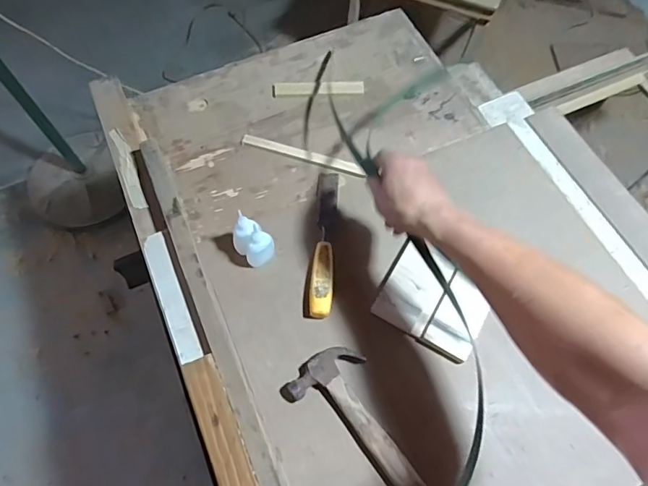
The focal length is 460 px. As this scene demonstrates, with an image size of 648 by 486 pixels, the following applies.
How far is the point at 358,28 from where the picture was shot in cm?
90.4

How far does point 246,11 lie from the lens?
2219 mm

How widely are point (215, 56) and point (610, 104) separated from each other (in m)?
1.72

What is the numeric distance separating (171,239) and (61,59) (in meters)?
1.02

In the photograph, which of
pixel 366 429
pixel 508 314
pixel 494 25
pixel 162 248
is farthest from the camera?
pixel 494 25

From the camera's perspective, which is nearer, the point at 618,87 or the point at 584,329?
the point at 584,329

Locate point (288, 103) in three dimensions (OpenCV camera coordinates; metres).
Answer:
(-0.063, -0.248, 0.811)

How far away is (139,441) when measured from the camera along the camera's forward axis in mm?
1383

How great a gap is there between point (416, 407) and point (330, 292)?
0.609 feet

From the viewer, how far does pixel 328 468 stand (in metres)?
0.56

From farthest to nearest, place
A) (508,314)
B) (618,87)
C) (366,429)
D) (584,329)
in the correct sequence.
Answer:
(618,87), (366,429), (508,314), (584,329)

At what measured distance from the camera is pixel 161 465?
1365mm

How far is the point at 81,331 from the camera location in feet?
4.93

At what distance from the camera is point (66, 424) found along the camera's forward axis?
1.38m

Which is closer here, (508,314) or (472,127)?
(508,314)

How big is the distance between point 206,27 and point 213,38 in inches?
3.12

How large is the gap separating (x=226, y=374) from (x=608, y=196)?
25.01 inches

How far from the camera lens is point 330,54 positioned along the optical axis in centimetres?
87.1

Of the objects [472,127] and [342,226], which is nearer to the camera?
[342,226]

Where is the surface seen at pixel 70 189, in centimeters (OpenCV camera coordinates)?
(-93.2, -19.5, 168.2)

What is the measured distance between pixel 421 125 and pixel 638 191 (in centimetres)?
146.0

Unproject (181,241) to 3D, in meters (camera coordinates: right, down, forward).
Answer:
(-0.195, -0.002, 0.625)

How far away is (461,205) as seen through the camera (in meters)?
0.75
